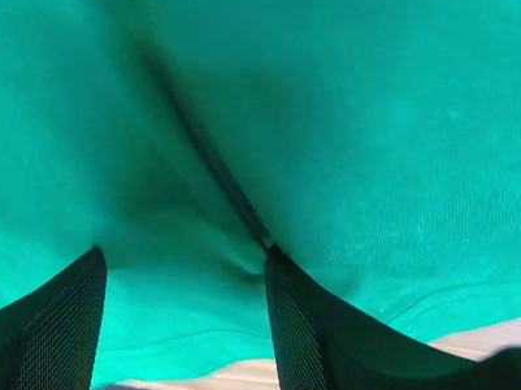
[request] How far ahead, along the approach direction, is the green cloth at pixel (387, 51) from the gripper fingers (inches)? Tell me briefly.
[reply] Roughly 0.2 inches ahead of the tips.
[request] Looking down from my wrist, is the green cloth off to my left? Return a boolean.
[reply] False
